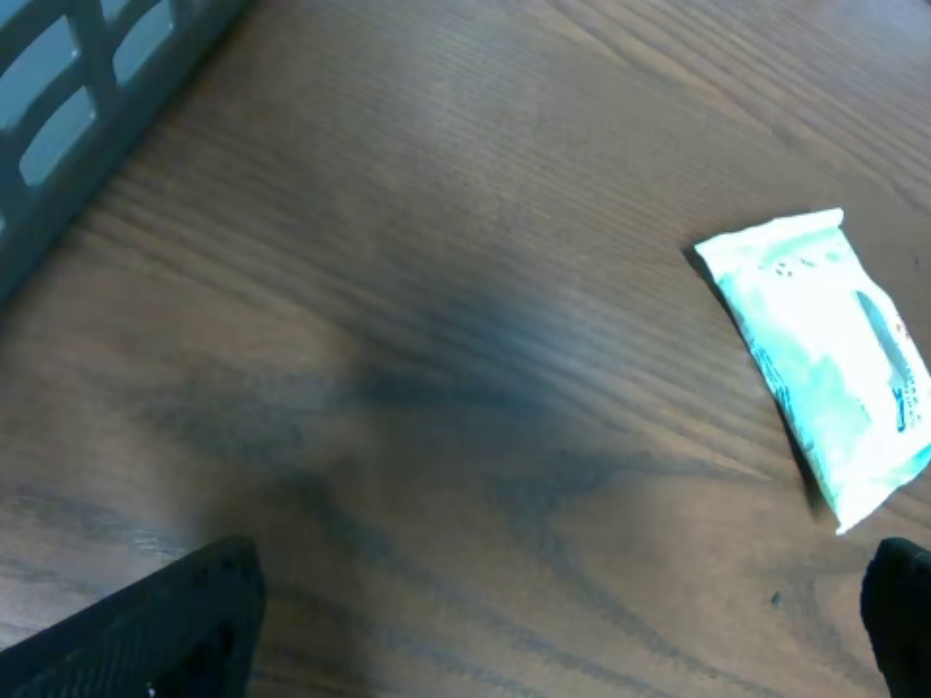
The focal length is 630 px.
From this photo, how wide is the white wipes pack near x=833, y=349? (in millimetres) 60 millimetres
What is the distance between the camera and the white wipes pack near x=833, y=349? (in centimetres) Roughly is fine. 24 centimetres
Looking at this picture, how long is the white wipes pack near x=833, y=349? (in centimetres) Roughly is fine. 12 centimetres
